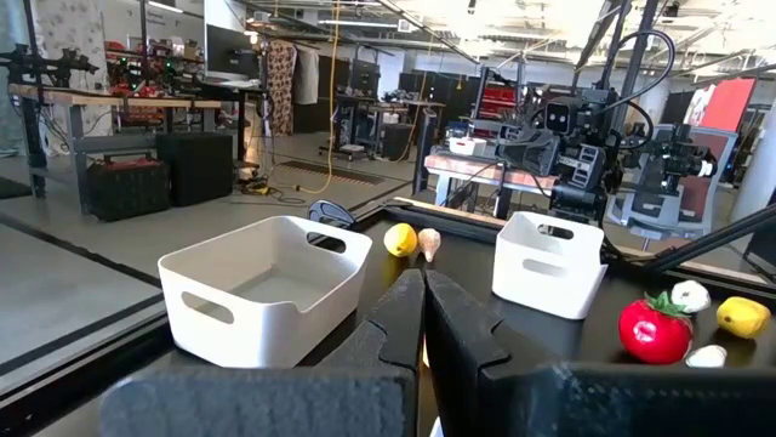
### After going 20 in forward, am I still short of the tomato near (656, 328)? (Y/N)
N

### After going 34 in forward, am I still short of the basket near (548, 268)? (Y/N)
N

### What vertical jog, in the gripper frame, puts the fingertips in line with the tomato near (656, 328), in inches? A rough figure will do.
7 down

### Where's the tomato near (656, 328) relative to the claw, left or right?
right

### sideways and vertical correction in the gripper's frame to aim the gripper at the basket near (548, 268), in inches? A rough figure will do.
7 right, then 7 down

